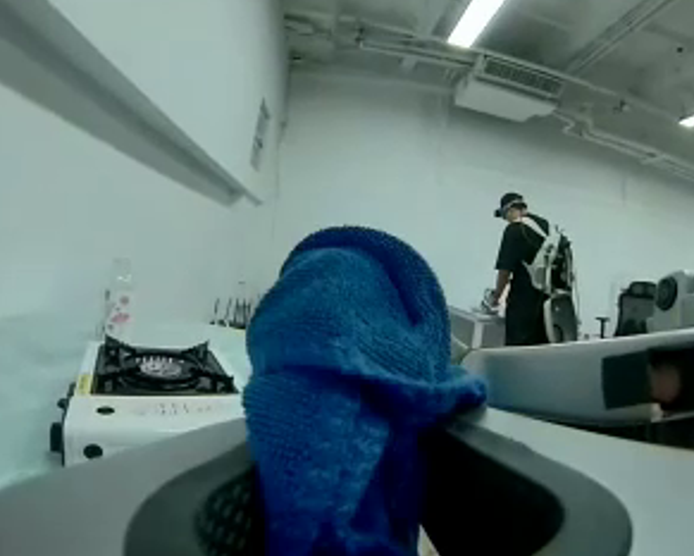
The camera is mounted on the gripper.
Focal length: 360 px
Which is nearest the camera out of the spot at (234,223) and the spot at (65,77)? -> The spot at (65,77)
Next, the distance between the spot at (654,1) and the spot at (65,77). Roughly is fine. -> 365 cm
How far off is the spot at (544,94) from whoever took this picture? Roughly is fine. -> 288 cm
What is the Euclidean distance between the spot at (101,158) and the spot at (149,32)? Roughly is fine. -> 46 cm
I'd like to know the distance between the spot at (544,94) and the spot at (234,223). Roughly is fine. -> 315 cm
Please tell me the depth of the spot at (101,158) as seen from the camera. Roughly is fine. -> 107 cm
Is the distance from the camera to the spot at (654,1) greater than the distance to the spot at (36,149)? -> Yes
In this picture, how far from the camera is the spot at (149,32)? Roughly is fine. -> 89 cm
